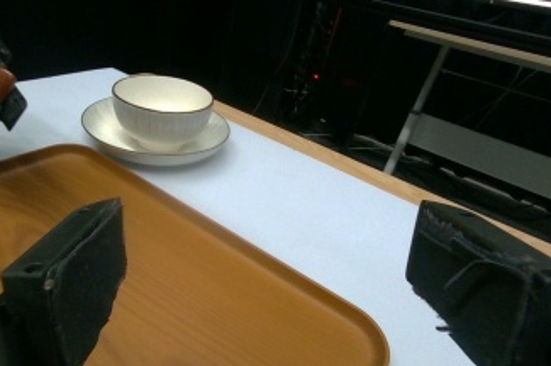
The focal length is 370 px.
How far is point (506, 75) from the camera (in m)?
1.52
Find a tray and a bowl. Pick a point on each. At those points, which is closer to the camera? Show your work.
Tray: pixel (229, 334), depth ≈ 25.5 cm
Bowl: pixel (163, 97), depth ≈ 46.7 cm
Comparison: 25.5 < 46.7
Closer: tray
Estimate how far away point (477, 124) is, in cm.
164.7
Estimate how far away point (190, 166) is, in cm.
43.9
